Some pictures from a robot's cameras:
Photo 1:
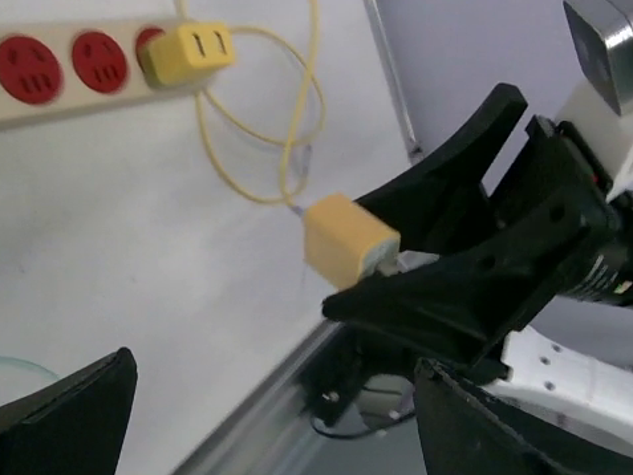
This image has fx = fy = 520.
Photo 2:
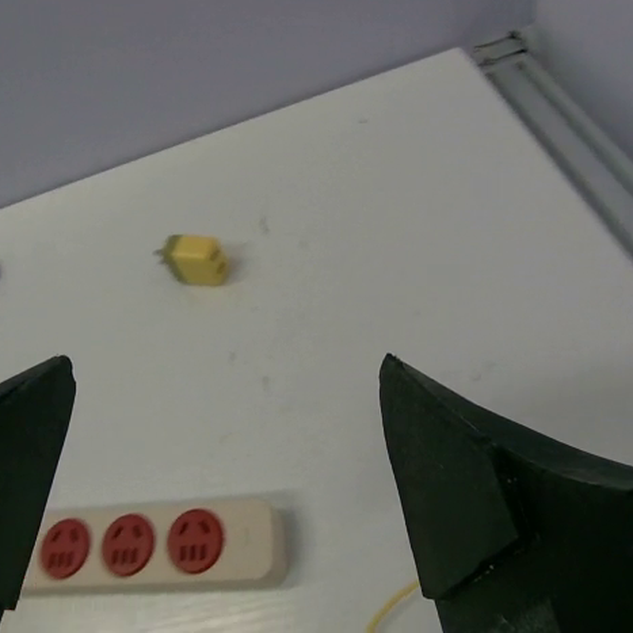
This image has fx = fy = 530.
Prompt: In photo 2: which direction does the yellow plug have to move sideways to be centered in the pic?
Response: right

